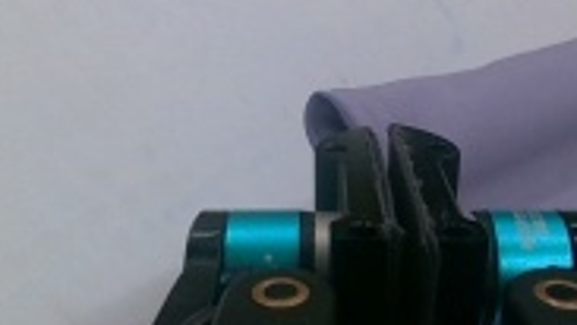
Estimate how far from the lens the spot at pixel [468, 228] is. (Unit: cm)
8.1 cm

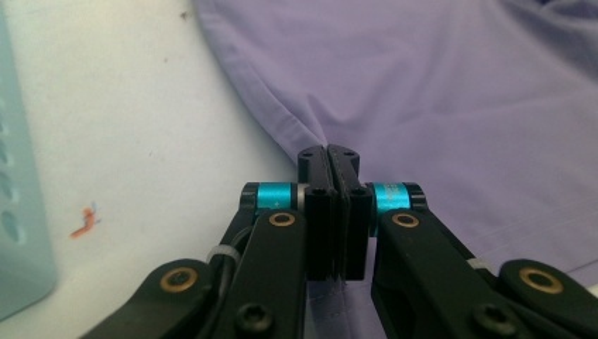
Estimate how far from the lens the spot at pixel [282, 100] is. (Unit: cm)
14.5 cm

